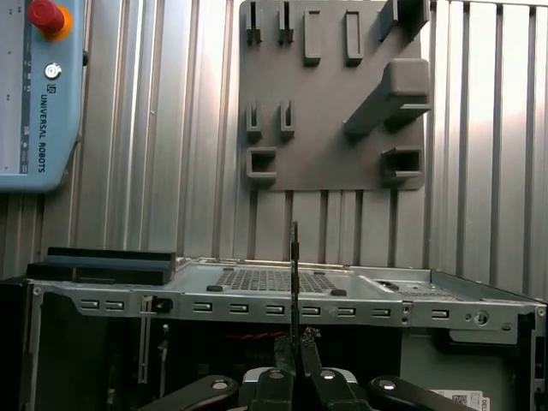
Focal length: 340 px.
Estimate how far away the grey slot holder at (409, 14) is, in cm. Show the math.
True size ≈ 5.1 cm
Edge pixels: (379, 20), (428, 20)
Size in the image = 428 - 379 = 49 px
Distance = focal length · true size / size in the image = 340 · 5.1 / 49 = 35.4 cm
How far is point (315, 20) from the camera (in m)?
0.37
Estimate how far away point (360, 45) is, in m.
0.37
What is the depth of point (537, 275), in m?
0.39
